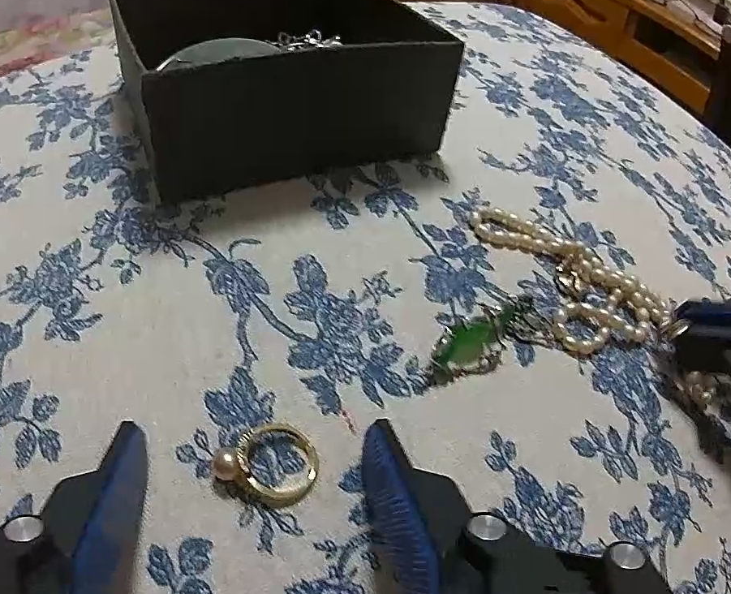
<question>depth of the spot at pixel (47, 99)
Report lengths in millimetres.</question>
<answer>224</answer>
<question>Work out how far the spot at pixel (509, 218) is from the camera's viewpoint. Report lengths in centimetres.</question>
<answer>19.8</answer>
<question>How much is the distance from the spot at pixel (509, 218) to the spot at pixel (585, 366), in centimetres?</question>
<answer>6.9</answer>
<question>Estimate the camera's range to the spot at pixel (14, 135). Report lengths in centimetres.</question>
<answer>19.9</answer>
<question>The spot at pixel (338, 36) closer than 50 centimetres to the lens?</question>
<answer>Yes.</answer>
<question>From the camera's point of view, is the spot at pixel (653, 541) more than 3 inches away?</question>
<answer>Yes.</answer>
